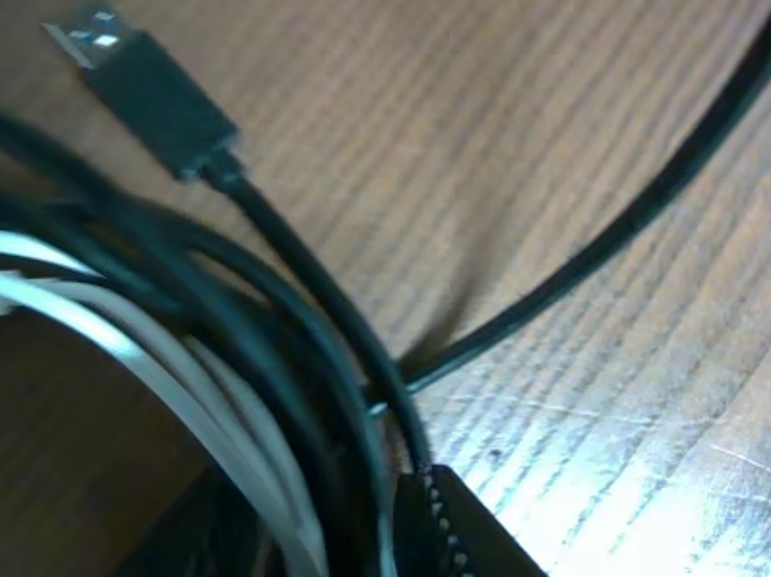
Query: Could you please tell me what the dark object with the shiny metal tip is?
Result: A USB plug
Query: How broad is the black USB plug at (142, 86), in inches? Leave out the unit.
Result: 0.6
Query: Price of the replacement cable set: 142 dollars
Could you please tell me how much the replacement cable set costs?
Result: 142 dollars
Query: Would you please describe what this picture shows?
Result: A bundle of dark and pale cables lies over a brown wood-grain surface, with a connector at the upper left and dark gripper parts at the bottom edge.
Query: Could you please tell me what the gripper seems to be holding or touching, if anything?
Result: Possibly some cables
